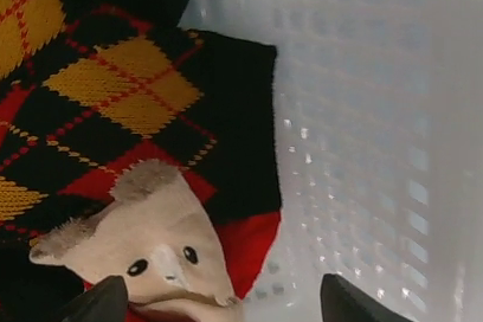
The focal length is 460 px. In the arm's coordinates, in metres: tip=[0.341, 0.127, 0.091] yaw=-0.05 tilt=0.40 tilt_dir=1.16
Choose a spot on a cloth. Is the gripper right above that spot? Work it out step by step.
Cloth: at (66, 81)
Spot straight below the gripper: (212, 241)
Error right in the image ≈ -0.044 m
Error up in the image ≈ 0.055 m
Image right, in the arm's axes = (cos(yaw), sin(yaw)) = (cos(-0.05), sin(-0.05)) = (0.999, -0.050)
Image up, in the arm's axes = (-sin(yaw), cos(yaw)) = (0.050, 0.999)
Move = error right × image right + error up × image up = -0.044 × (0.999, -0.050) + 0.055 × (0.050, 0.999) = (-0.041, 0.057) m
Target = tip + move = (0.341, 0.127) + (-0.041, 0.057) = (0.300, 0.184) m
Length of the move = √((-0.041)² + 0.057²) = 0.070 m
Lined up (within 0.02 m)? 0.070 ≥ 0.02, so no
